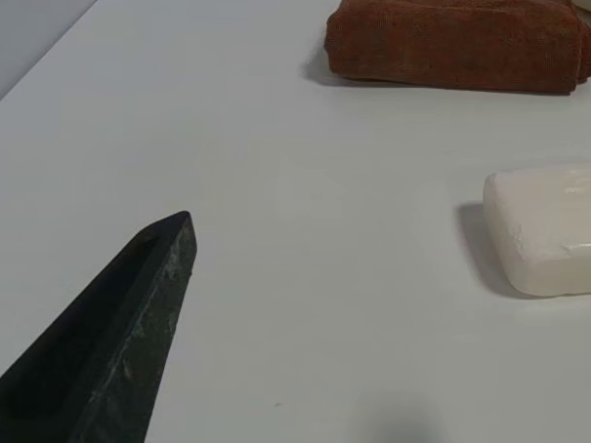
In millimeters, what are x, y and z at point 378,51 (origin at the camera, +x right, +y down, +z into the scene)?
(51, -102, 378)

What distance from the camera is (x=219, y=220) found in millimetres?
303

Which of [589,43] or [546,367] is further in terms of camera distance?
[589,43]

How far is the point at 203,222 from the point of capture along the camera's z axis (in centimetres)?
30.2

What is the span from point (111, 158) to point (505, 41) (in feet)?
0.76

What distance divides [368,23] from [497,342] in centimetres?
22.1

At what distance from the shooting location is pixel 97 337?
0.09 meters

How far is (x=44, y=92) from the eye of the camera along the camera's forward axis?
42.5 cm

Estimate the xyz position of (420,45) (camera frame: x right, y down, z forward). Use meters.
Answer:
(0.075, -0.105, 0.372)

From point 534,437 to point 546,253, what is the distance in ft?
0.22

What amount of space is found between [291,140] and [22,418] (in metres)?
0.28

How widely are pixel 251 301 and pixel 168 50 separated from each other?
0.860 ft

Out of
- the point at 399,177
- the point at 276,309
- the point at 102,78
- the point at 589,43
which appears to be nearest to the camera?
the point at 276,309

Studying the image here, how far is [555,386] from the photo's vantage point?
0.687 feet

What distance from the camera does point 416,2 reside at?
1.249 ft

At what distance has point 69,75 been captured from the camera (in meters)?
0.44

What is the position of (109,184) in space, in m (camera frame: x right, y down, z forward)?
(-0.094, -0.019, 0.336)

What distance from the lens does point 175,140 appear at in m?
0.36

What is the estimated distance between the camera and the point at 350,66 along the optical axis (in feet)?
1.27

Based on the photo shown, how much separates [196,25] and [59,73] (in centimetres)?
10.8

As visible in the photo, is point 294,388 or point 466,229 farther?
point 466,229

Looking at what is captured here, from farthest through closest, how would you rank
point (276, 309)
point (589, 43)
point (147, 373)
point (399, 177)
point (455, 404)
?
point (589, 43) → point (399, 177) → point (276, 309) → point (455, 404) → point (147, 373)

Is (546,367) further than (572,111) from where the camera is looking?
No
